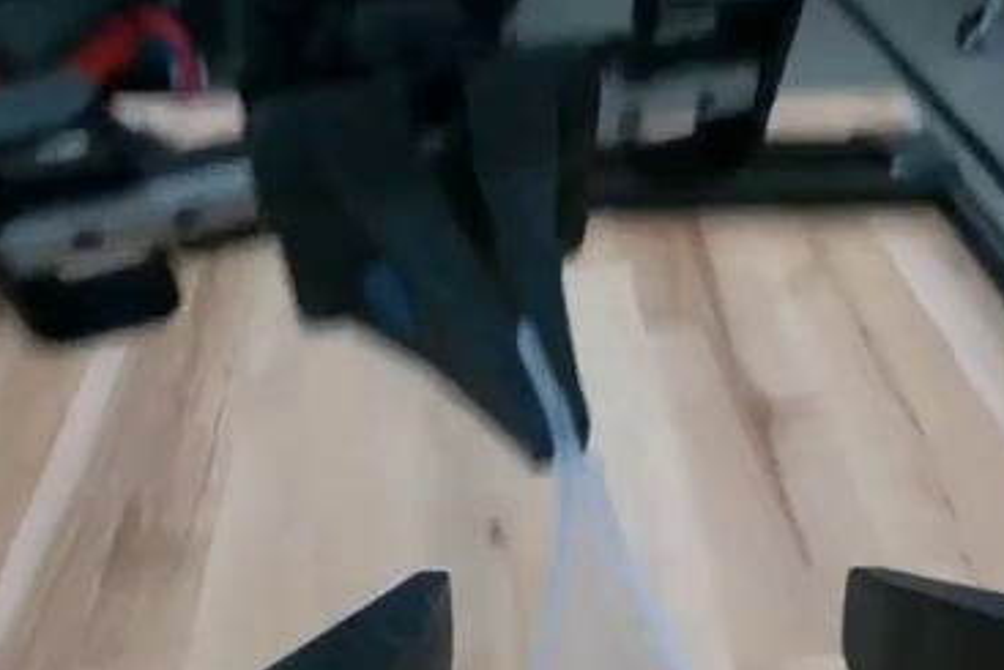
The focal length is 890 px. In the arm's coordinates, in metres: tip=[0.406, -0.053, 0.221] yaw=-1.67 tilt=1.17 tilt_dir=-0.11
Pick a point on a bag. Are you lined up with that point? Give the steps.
Bag: pixel (603, 668)
Where the gripper would land if it went straight down: below the image
Error right in the image ≈ 0.008 m
Error up in the image ≈ 0.133 m
Image right, in the arm's axes = (cos(yaw), sin(yaw)) = (cos(-1.67), sin(-1.67)) = (-0.099, -0.995)
Image up, in the arm's axes = (-sin(yaw), cos(yaw)) = (0.995, -0.099)
Move = error right · image right + error up · image up = 0.008 · (-0.099, -0.995) + 0.133 · (0.995, -0.099) = (0.132, -0.021) m
Goal = tip + move = (0.406, -0.053) + (0.132, -0.021) = (0.538, -0.074) m
Distance to move = √(0.132² + (-0.021)²) = 0.134 m
Lined up (within 0.02 m)? 0.134 ≥ 0.02, so no
